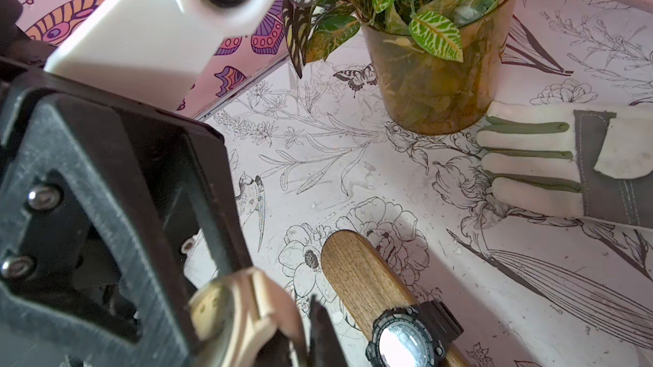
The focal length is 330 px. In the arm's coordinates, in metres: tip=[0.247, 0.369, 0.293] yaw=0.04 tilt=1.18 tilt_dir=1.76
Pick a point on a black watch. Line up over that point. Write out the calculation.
Black watch: pixel (415, 333)
Where the gripper would land: (299, 327)
Error right in the picture ≈ 0.024 m
Error up in the picture ≈ 0.031 m
Picture right, in the arm's axes = (cos(yaw), sin(yaw)) = (cos(0.04), sin(0.04)) = (0.999, 0.040)
Picture up, in the arm's axes = (-sin(yaw), cos(yaw)) = (-0.040, 0.999)
Move = error right × picture right + error up × picture up = 0.024 × (0.999, 0.040) + 0.031 × (-0.040, 0.999) = (0.023, 0.032) m
Target = tip + move = (0.247, 0.369) + (0.023, 0.032) = (0.270, 0.401) m
Length of the move = √(0.023² + 0.032²) = 0.039 m
Lined up before moving (within 0.02 m)? 0.039 ≥ 0.02, so no
